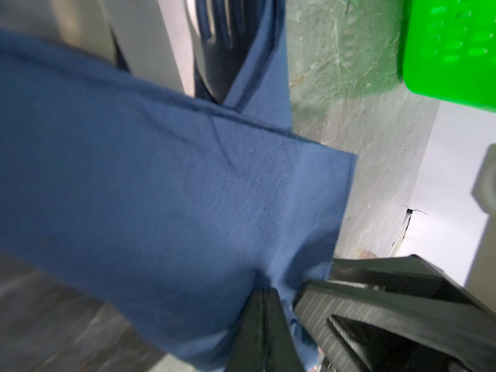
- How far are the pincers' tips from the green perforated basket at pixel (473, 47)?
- 0.182 meters
